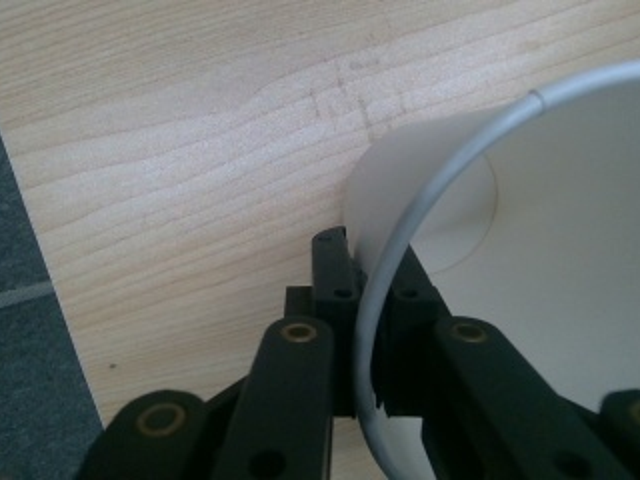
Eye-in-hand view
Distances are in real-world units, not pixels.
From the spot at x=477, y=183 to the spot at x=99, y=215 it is 160 mm.
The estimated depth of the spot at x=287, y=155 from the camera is 182 mm.
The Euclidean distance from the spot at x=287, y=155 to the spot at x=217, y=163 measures 30 mm.
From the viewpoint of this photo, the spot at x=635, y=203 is 124 mm away.
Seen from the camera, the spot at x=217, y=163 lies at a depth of 182 mm.
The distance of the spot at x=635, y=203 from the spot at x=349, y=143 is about 102 mm.
